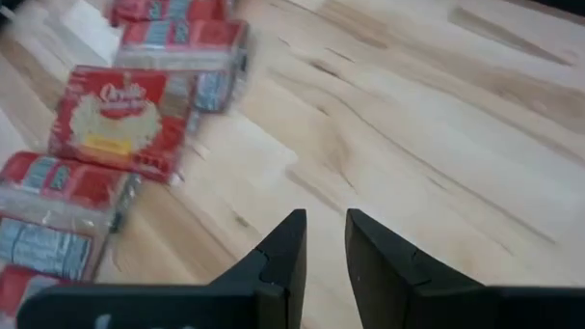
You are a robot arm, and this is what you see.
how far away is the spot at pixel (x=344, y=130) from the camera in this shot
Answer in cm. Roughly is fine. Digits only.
27
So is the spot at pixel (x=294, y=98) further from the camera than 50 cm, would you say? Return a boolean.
false
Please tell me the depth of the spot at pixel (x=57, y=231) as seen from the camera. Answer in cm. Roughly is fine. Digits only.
29
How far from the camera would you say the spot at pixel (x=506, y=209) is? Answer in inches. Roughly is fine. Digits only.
8
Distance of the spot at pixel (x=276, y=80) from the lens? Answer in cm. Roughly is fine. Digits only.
31
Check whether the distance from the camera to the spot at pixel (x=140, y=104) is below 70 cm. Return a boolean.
true
